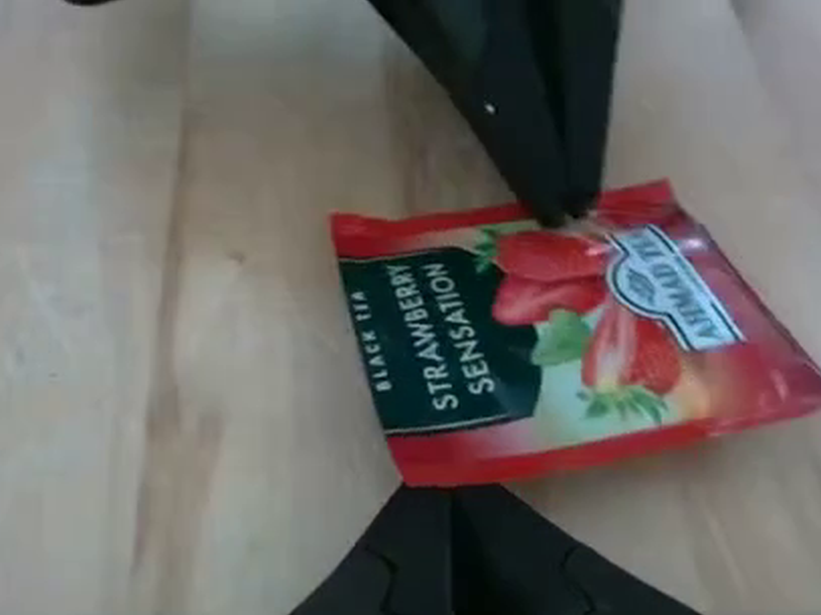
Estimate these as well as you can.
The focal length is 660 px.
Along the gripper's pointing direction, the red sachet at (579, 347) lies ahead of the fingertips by 0.4 inches.
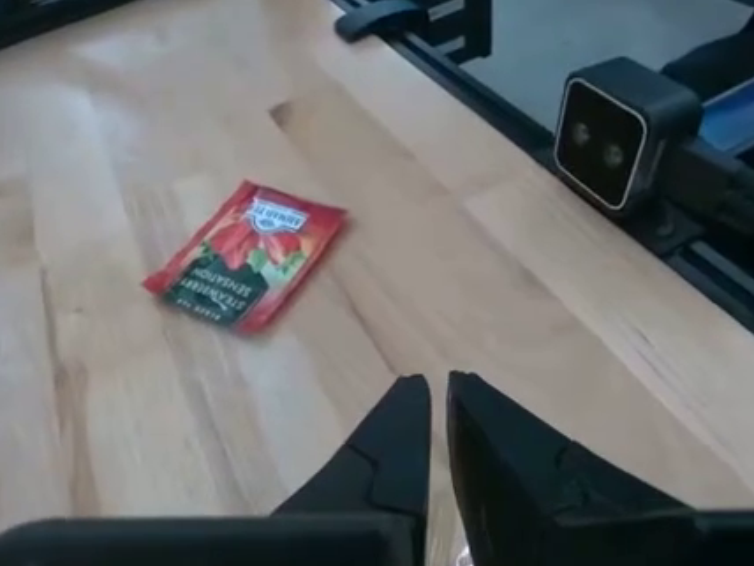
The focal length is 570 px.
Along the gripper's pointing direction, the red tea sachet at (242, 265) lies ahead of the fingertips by 5.6 inches.
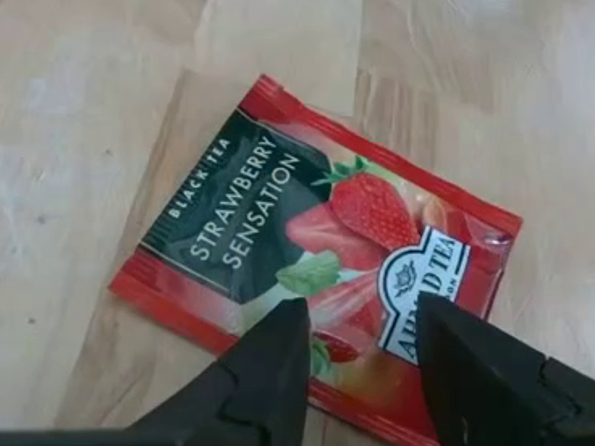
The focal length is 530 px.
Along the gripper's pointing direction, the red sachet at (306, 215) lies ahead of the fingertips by 0.7 inches.
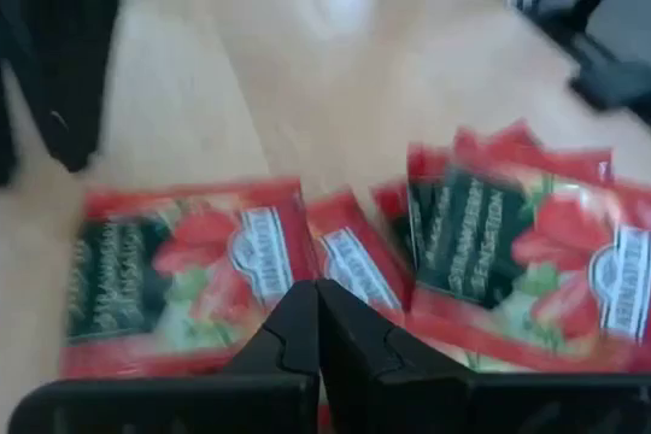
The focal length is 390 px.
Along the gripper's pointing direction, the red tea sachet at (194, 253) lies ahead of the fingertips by 1.0 inches.
